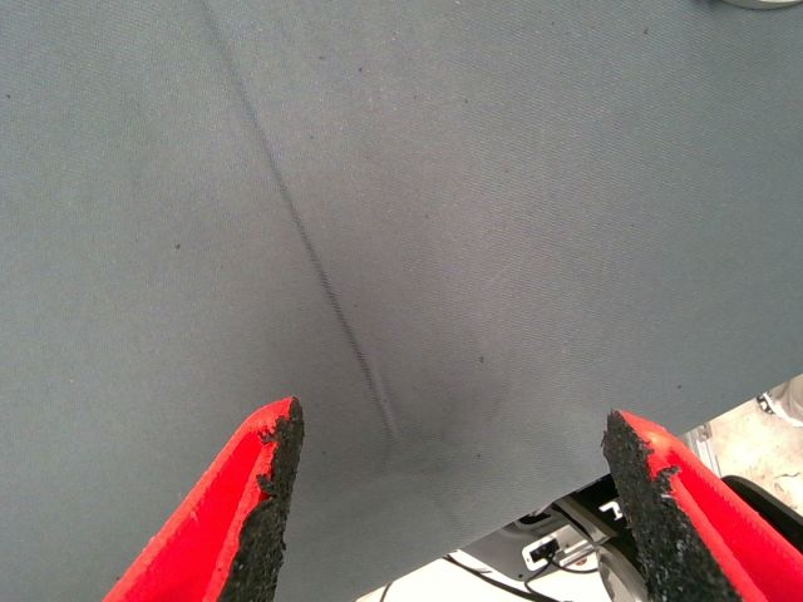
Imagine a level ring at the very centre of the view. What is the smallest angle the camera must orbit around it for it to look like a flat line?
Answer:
Roughly 75°
